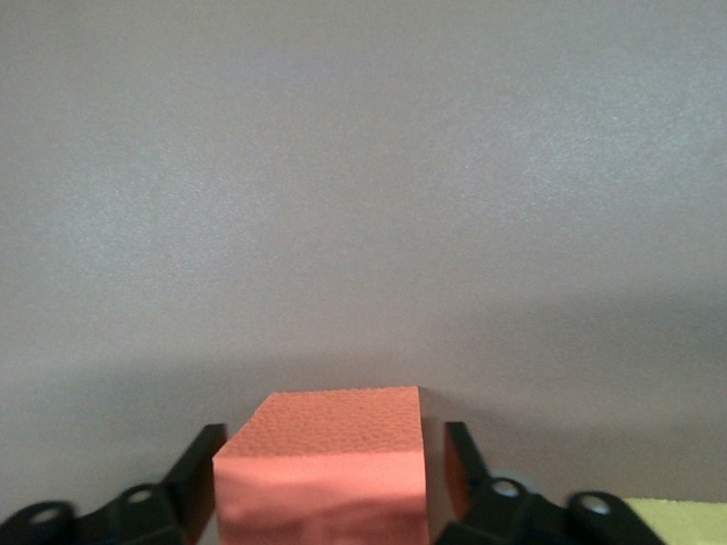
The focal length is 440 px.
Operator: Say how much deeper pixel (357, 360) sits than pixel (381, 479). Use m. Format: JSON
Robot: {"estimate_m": 0.060}
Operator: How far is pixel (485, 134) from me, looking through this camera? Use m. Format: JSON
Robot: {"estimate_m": 0.173}
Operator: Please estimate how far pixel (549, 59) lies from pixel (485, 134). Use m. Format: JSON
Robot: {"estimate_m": 0.038}
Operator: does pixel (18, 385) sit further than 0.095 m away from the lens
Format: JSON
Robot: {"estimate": true}
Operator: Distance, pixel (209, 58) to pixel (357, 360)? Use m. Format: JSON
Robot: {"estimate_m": 0.141}
